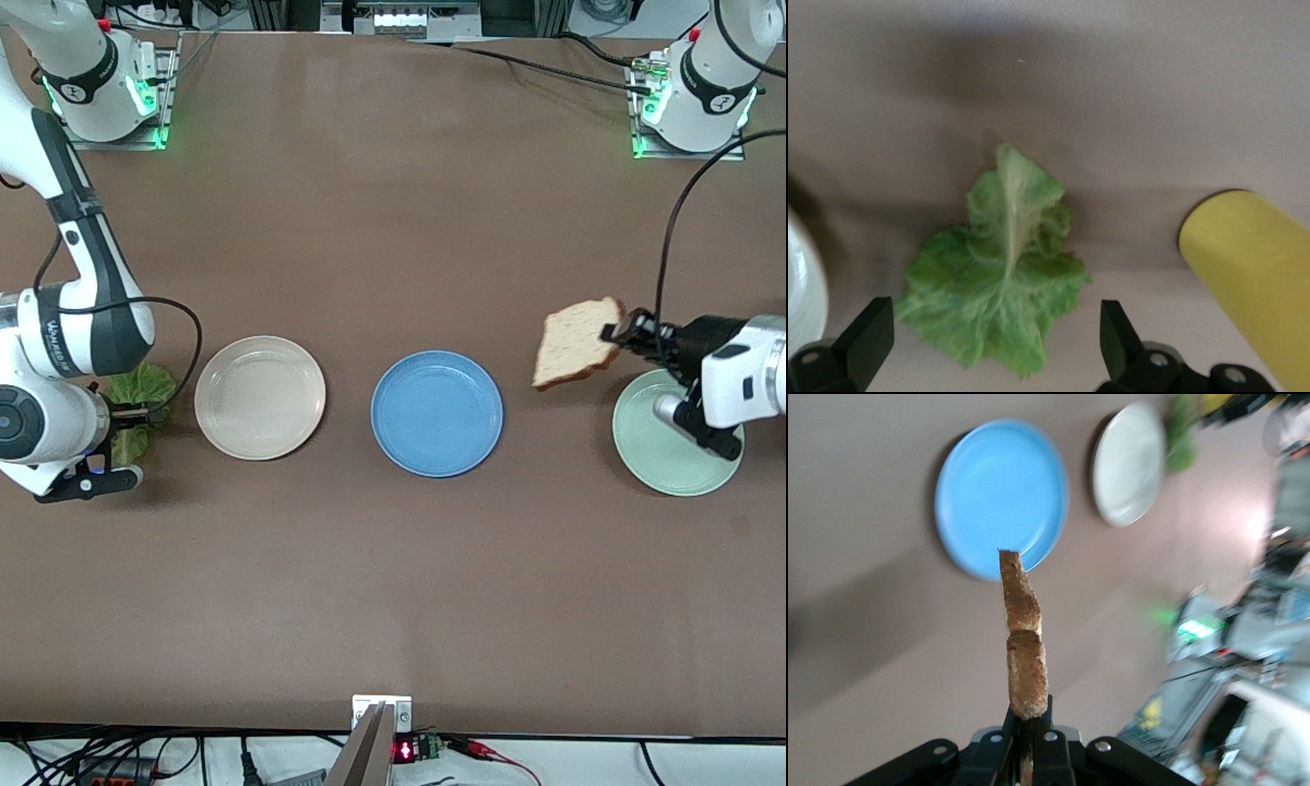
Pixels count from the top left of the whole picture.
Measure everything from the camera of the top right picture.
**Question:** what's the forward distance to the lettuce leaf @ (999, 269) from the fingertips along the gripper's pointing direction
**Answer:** 0.047 m

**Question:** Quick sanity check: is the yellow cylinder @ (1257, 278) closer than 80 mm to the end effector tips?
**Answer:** No

